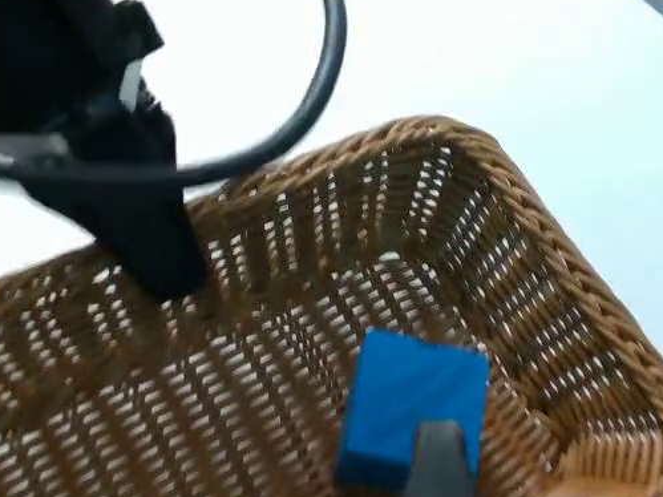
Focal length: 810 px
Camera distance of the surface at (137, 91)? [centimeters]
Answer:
27.0
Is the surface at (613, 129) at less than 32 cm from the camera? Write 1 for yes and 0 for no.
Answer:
0
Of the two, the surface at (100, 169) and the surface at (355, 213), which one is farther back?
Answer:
surface at (355, 213)
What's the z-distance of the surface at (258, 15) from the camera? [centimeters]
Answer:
61.8
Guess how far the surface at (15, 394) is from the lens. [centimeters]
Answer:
38.8
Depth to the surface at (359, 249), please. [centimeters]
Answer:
45.7
